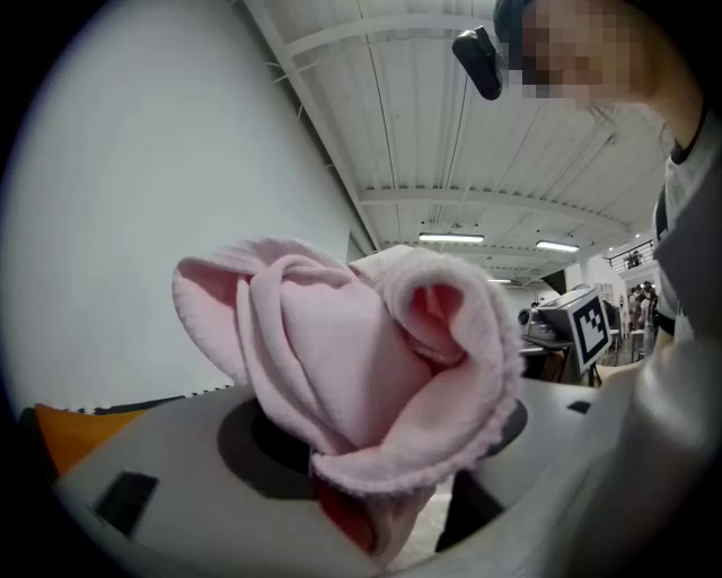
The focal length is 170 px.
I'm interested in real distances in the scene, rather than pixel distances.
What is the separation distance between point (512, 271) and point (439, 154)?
407.9 cm

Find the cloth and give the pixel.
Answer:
(361, 373)

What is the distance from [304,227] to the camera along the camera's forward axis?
5.098 feet

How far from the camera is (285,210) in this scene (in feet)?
4.185

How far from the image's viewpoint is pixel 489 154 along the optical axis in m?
1.446

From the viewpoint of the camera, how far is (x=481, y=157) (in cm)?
152.9

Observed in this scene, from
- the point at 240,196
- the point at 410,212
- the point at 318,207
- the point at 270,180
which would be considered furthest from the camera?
the point at 410,212

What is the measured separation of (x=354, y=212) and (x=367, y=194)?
0.537m

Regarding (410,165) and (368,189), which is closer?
(410,165)

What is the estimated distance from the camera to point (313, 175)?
1.575 metres

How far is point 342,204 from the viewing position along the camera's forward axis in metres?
2.381

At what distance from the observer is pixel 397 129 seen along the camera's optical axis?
4.638 ft

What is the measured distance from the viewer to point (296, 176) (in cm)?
132.3

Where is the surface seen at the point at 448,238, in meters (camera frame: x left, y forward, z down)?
(-1.500, 2.898, -0.879)

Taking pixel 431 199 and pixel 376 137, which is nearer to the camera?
pixel 376 137

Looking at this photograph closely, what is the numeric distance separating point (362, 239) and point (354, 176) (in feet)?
5.302

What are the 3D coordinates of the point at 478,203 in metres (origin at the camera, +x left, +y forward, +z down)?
(-1.639, 2.086, -1.214)

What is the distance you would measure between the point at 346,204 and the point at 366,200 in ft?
1.052
